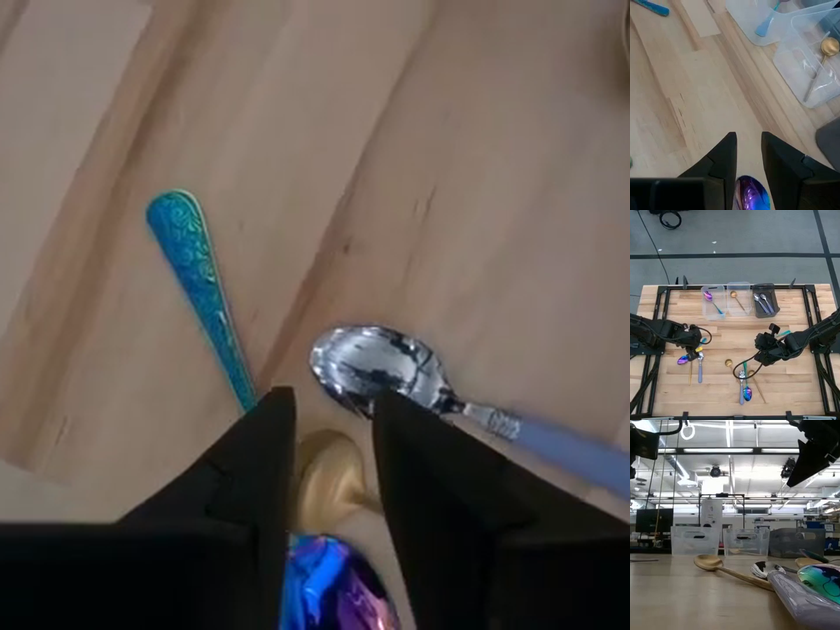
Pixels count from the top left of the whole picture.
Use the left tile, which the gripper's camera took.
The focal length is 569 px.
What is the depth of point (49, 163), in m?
0.204
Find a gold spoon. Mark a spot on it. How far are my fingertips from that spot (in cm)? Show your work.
Where the fingertips would meet: at (342, 419), depth ≈ 11.0 cm
Gold spoon: at (328, 477), depth ≈ 20.8 cm
Ahead = object depth - fingertip depth = 20.8 - 11.0 = 9.8 cm
Right of the fingertips ≈ 0.4 cm
Down from the fingertips ≈ 3.8 cm
Distance = √(ahead² + right² + down²) = √(9.8² + 0.4² + 3.8²) = 10.5 cm
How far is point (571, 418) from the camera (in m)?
0.223
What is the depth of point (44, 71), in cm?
20.3
